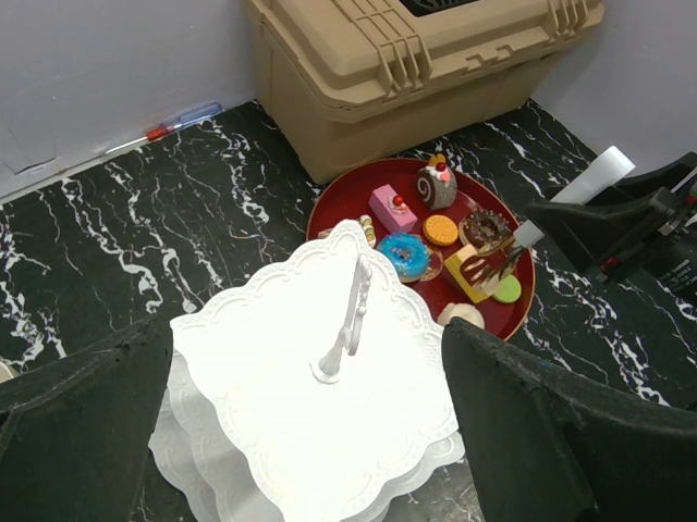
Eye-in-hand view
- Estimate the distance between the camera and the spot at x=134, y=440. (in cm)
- Approx. 11.3 cm.
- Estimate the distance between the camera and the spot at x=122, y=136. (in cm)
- Approx. 64.5 cm.
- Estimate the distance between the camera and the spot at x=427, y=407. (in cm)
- Approx. 27.8 cm.
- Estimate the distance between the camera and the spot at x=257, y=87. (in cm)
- Approx. 69.7 cm.
